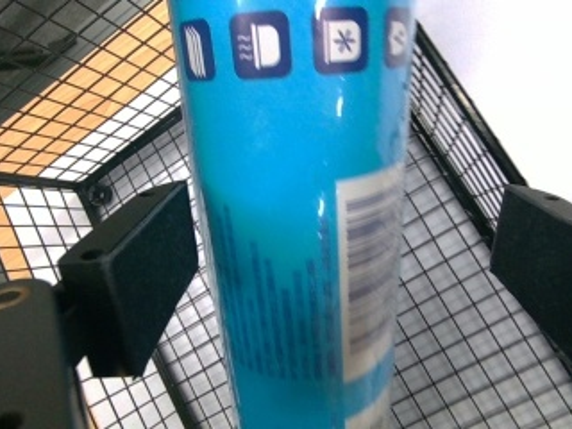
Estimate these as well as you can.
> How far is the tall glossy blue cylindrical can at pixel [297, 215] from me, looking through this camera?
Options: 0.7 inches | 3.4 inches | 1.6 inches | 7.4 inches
3.4 inches
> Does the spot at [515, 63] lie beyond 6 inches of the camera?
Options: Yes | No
Yes
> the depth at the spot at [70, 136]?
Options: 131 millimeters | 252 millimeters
252 millimeters
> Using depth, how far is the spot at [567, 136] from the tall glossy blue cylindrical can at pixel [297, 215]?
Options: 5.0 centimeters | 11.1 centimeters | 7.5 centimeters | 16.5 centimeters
16.5 centimeters
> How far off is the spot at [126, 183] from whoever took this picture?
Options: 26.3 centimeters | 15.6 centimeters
26.3 centimeters
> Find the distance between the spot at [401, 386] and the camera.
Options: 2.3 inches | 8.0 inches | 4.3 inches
8.0 inches
